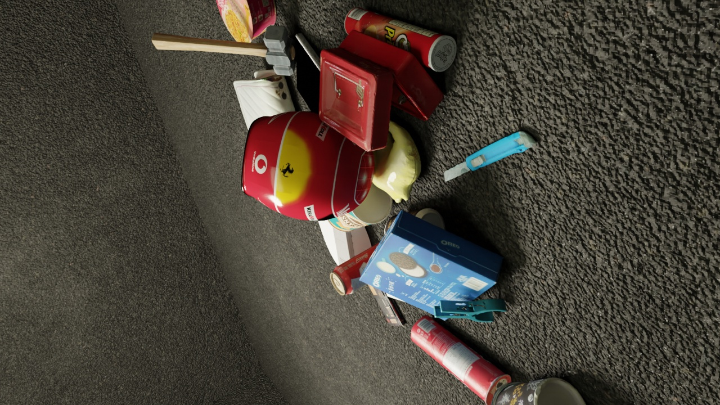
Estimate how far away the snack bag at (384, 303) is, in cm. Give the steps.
Edges: (372, 286), (394, 325)
True size parallel to the image plane ≈ 11.7 cm
Apparent size = √((394 - 372)² + (325 - 286)²) = 45 px
Focal length ≈ 520 px
Depth = focal length × true size / apparent size = 520 × 11.7 / 45 = 135.2 cm
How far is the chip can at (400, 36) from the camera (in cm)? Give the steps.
Edges: (344, 21), (455, 58)
True size parallel to the image plane ≈ 18.5 cm
Apparent size = √((455 - 344)² + (58 - 21)²) = 117 px
Depth = focal length × true size / apparent size = 520 × 18.5 / 117 = 82.2 cm
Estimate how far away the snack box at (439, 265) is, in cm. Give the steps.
Edges: (380, 241), (486, 291)
True size parallel to the image plane ≈ 21.8 cm
Apparent size = √((486 - 380)² + (291 - 241)²) = 117 px
Depth = focal length × true size / apparent size = 520 × 21.8 / 117 = 96.9 cm
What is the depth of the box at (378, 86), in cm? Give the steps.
Edges: (319, 118), (415, 57)
True size parallel to the image plane ≈ 18.0 cm
Apparent size = √((415 - 319)² + (118 - 57)²) = 114 px
Depth = focal length × true size / apparent size = 520 × 18.0 / 114 = 82.1 cm
